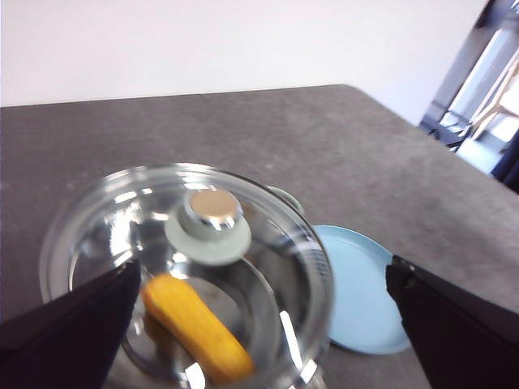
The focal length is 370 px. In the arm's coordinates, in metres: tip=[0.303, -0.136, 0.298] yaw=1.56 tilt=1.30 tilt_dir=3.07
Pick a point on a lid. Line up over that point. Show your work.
Lid: at (195, 243)
Where the gripper would land: below the image
Offset right in the image ~ -0.031 m
Offset up in the image ~ 0.123 m
Image right, in the arm's axes = (cos(yaw), sin(yaw)) = (cos(1.56), sin(1.56)) = (0.011, 1.000)
Image up, in the arm's axes = (-sin(yaw), cos(yaw)) = (-1.000, 0.011)
Move = offset right * image right + offset up * image up = -0.031 * (0.011, 1.000) + 0.123 * (-1.000, 0.011) = (-0.123, -0.030) m
Goal = tip + move = (0.303, -0.136) + (-0.123, -0.030) = (0.180, -0.166) m
Distance to move = sqrt((-0.123)**2 + (-0.030)**2) = 0.127 m
Lined up before the move (within 0.02 m)? 0.127 >= 0.02, so no
